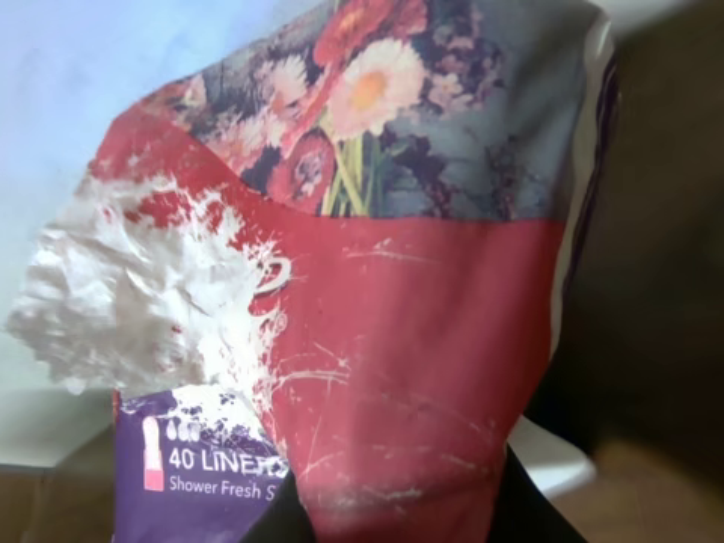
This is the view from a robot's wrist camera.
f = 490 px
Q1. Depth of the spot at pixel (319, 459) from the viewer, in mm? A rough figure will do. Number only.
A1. 63

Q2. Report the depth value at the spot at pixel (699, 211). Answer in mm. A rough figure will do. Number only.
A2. 158

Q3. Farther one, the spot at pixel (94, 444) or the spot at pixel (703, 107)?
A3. spot at pixel (94, 444)

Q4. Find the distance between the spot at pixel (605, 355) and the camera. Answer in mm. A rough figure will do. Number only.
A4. 167

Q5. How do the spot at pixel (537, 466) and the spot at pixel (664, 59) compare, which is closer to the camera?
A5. spot at pixel (537, 466)

